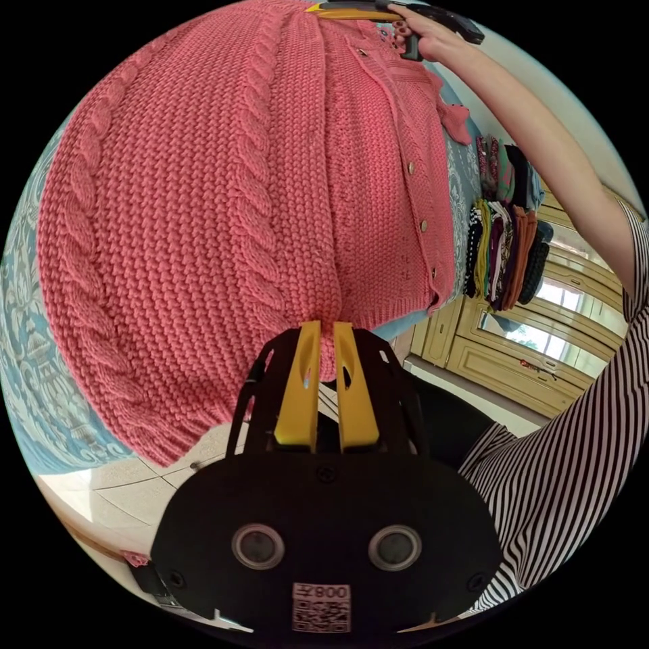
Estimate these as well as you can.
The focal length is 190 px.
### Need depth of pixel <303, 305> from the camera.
15.6 centimeters

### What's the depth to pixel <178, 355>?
11.1 centimeters

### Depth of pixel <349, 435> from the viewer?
6.3 centimeters

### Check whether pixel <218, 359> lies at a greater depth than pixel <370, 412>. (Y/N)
Y

